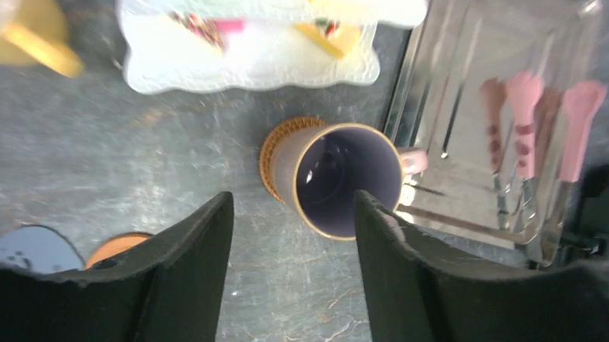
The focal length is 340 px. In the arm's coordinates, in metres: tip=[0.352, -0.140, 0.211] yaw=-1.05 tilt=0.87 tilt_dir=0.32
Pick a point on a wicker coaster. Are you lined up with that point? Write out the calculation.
Wicker coaster: pixel (279, 133)
Where the gripper would land if lowered vertically: (249, 170)
Error right in the picture: about 0.030 m
Error up in the picture: about 0.038 m
Picture right, in the arm's axes = (cos(yaw), sin(yaw)) = (cos(-1.05), sin(-1.05)) = (0.498, -0.867)
Picture up, in the arm's axes = (-sin(yaw), cos(yaw)) = (0.867, 0.498)
Move = error right * picture right + error up * picture up = 0.030 * (0.498, -0.867) + 0.038 * (0.867, 0.498) = (0.048, -0.007) m
New position = tip + move = (0.352, -0.140) + (0.048, -0.007) = (0.400, -0.147) m
Length of the move = sqrt(0.048^2 + (-0.007)^2) = 0.049 m
Lined up (within 0.02 m)? 0.049 >= 0.02, so no
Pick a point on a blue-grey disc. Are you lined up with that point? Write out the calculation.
Blue-grey disc: pixel (33, 248)
Where the gripper would land if lowered vertically: (249, 170)
Error right in the picture: about -0.201 m
Error up in the picture: about -0.068 m
Picture right, in the arm's axes = (cos(yaw), sin(yaw)) = (cos(-1.05), sin(-1.05)) = (0.498, -0.867)
Picture up, in the arm's axes = (-sin(yaw), cos(yaw)) = (0.867, 0.498)
Move = error right * picture right + error up * picture up = -0.201 * (0.498, -0.867) + (-0.068) * (0.867, 0.498) = (-0.159, 0.140) m
New position = tip + move = (0.352, -0.140) + (-0.159, 0.140) = (0.193, 0.000) m
Length of the move = sqrt((-0.159)^2 + 0.140^2) = 0.212 m
Lined up (within 0.02 m)? 0.212 >= 0.02, so no
